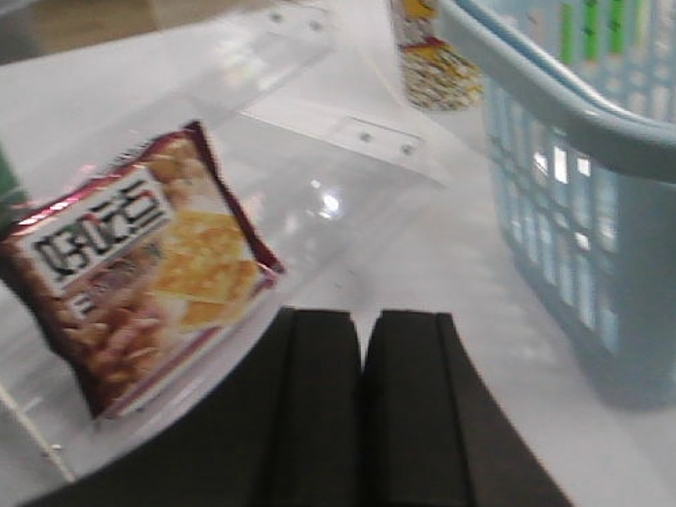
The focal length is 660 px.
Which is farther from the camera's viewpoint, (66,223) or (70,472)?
(70,472)

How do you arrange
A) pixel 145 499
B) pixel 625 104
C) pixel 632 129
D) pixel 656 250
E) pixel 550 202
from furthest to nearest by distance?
pixel 625 104, pixel 550 202, pixel 656 250, pixel 632 129, pixel 145 499

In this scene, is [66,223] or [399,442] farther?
[66,223]

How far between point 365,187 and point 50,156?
0.332 metres

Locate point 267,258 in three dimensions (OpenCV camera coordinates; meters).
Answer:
(-0.048, 0.003, 0.452)

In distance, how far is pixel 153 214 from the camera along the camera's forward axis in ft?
1.260

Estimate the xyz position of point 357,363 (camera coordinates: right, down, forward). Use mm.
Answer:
(3, 16, 101)

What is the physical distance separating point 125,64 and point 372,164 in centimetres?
41.0

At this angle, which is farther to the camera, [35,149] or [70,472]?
[35,149]

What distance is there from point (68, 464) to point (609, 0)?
1.388ft

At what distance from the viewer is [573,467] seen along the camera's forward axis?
34.0cm

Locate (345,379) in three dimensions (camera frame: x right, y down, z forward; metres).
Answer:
(0.001, 0.018, 0.096)

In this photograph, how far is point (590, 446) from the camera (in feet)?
1.139

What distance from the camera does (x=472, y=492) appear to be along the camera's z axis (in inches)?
2.93

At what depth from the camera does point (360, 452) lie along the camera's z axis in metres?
0.085

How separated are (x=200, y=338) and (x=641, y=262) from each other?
255 mm

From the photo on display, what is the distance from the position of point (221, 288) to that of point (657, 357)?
0.251 meters

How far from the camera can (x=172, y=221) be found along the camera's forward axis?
39.3 cm

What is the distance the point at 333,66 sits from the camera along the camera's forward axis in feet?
2.413

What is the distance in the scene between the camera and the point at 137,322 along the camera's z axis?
0.383 m

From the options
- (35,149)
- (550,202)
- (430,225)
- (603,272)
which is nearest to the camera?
(603,272)

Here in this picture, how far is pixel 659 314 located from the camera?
0.305 m

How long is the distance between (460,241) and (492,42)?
202mm
